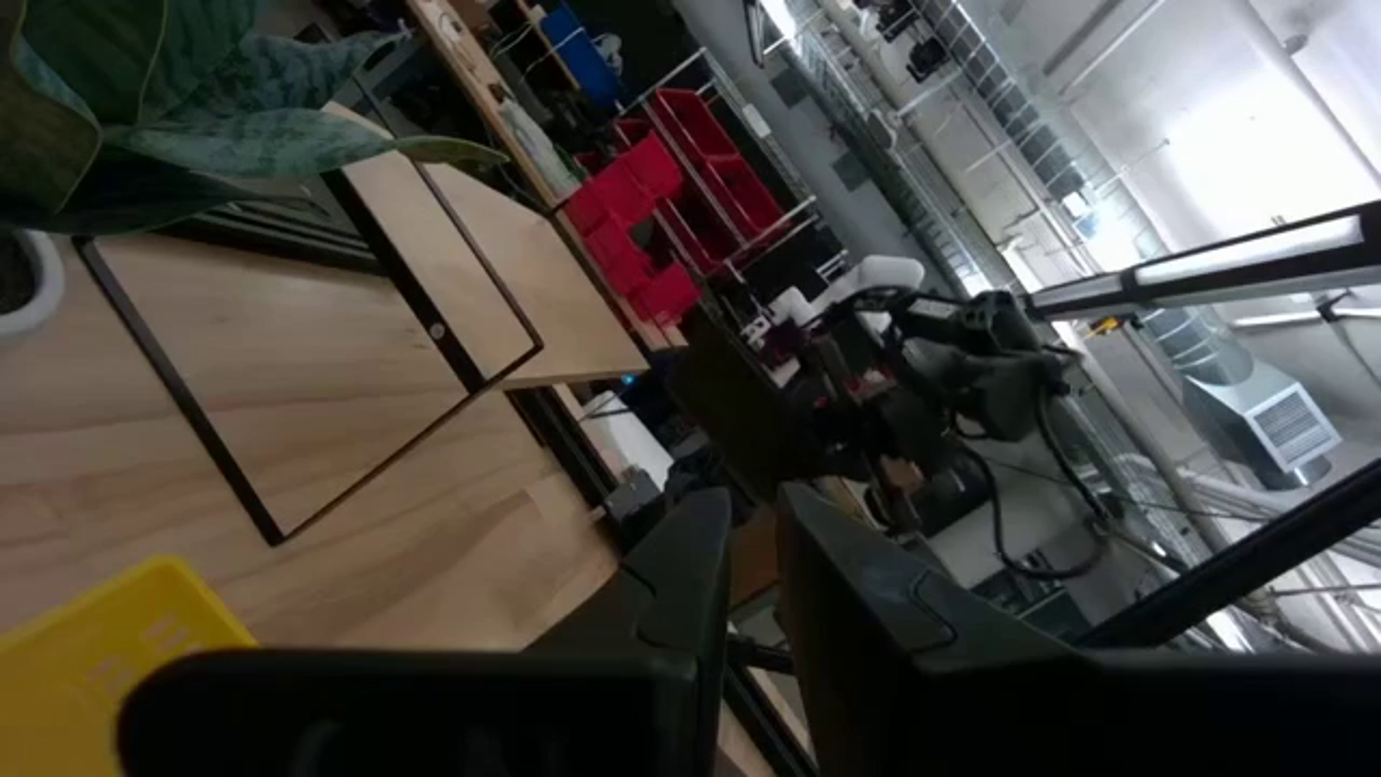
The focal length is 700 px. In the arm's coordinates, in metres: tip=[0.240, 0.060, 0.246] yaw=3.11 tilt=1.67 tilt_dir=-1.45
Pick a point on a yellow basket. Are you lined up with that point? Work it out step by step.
Yellow basket: at (152, 618)
Where the gripper would land if lowered vertically: below the image
Gap right in the image ≈ -0.051 m
Gap up in the image ≈ 0.124 m
Image right, in the arm's axes = (cos(yaw), sin(yaw)) = (cos(3.11), sin(3.11)) = (-1.000, 0.032)
Image up, in the arm's axes = (-sin(yaw), cos(yaw)) = (-0.032, -1.000)
Move = gap right * image right + gap up * image up = -0.051 * (-1.000, 0.032) + 0.124 * (-0.032, -1.000) = (0.047, -0.126) m
New position = tip + move = (0.240, 0.060) + (0.047, -0.126) = (0.287, -0.066) m
Length of the move = sqrt(0.047^2 + (-0.126)^2) = 0.134 m
Lined up (within 0.02 m)? 0.134 >= 0.02, so no
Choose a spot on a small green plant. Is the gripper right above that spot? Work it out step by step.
Small green plant: at (126, 158)
Where the gripper would land if lowered vertically: below the image
Gap right in the image ≈ -0.167 m
Gap up in the image ≈ 0.114 m
Image right, in the arm's axes = (cos(yaw), sin(yaw)) = (cos(3.11), sin(3.11)) = (-1.000, 0.032)
Image up, in the arm's axes = (-sin(yaw), cos(yaw)) = (-0.032, -1.000)
Move = gap right * image right + gap up * image up = -0.167 * (-1.000, 0.032) + 0.114 * (-0.032, -1.000) = (0.163, -0.119) m
New position = tip + move = (0.240, 0.060) + (0.163, -0.119) = (0.403, -0.059) m
Length of the move = sqrt(0.163^2 + (-0.119)^2) = 0.202 m
Lined up (within 0.02 m)? 0.202 >= 0.02, so no
